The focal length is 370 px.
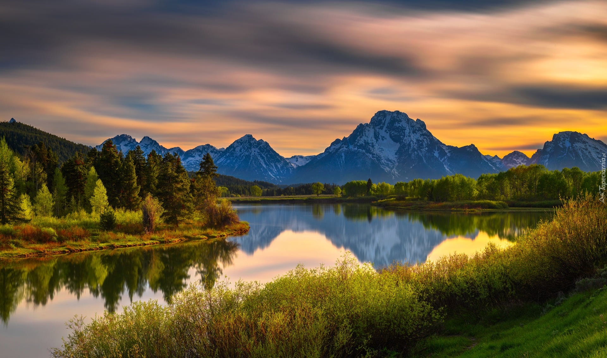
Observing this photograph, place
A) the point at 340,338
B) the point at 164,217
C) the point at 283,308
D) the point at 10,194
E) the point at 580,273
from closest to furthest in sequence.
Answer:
the point at 340,338
the point at 283,308
the point at 580,273
the point at 10,194
the point at 164,217

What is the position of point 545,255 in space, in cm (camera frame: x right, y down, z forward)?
(1200, 380, 1859)

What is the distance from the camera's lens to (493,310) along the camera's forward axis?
18.2m

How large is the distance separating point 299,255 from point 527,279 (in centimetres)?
3027

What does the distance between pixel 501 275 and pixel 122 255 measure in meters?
39.8

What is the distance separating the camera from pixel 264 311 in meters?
13.0

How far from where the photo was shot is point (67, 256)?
42.4 m

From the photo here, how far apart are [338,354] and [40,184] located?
71.5 m

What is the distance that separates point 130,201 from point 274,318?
6110cm

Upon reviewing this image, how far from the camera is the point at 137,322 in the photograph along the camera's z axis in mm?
12656

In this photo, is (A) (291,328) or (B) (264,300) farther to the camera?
(B) (264,300)

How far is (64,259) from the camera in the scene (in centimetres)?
4028

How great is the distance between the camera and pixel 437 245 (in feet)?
163

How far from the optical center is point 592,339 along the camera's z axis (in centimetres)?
862

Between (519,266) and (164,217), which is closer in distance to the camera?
(519,266)

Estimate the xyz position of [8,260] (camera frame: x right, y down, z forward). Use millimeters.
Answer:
(-30615, 8502, 38844)

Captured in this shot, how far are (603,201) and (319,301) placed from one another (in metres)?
17.5

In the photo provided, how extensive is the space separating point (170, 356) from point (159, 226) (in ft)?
177

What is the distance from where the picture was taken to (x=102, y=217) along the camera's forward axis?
5353 cm

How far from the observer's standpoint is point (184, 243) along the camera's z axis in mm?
53812

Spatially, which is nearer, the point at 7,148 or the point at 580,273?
the point at 580,273

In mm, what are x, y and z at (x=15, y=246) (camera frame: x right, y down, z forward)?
(-32865, 7662, 42750)

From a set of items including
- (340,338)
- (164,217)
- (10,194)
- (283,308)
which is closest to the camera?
(340,338)
